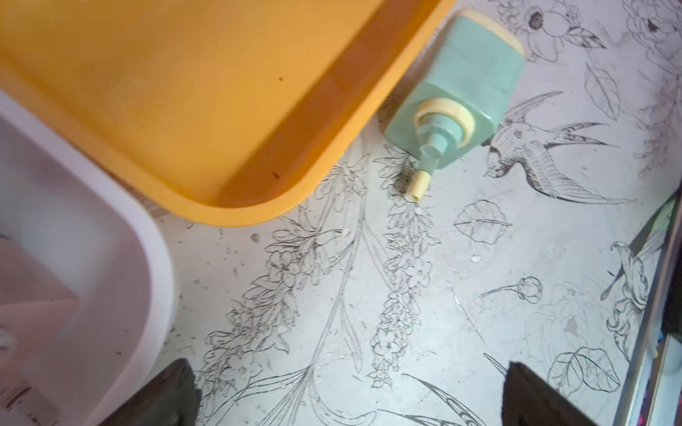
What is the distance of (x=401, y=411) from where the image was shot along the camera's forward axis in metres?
0.208

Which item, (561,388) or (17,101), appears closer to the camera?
(17,101)

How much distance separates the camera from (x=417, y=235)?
233 mm

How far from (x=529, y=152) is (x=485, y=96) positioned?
127mm

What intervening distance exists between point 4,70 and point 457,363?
0.286 metres

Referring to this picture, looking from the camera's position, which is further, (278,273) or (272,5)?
(272,5)

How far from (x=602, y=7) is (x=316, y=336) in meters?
0.422

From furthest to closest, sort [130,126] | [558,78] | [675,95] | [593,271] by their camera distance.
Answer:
[675,95], [558,78], [593,271], [130,126]

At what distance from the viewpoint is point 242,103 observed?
0.223 m

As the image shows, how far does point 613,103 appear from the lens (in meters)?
0.296

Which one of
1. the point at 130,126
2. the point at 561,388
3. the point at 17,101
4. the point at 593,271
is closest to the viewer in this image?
the point at 17,101

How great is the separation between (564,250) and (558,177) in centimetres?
5.9

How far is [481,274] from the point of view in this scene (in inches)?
9.31

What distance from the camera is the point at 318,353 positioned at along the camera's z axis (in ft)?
0.673

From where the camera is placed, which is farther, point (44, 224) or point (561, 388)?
point (561, 388)

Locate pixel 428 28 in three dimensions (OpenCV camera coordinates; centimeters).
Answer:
(5.1, -10.1, 17.9)

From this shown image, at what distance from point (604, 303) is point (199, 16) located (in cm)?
37.6

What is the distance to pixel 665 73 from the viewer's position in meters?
0.318

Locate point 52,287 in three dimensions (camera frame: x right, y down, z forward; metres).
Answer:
(-0.149, 0.036, 0.169)

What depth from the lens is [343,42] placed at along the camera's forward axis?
0.808 ft

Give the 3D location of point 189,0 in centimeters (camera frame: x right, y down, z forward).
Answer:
(-11.1, -14.6, 22.9)

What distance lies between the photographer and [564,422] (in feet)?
0.232

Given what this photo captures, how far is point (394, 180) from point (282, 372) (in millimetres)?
143
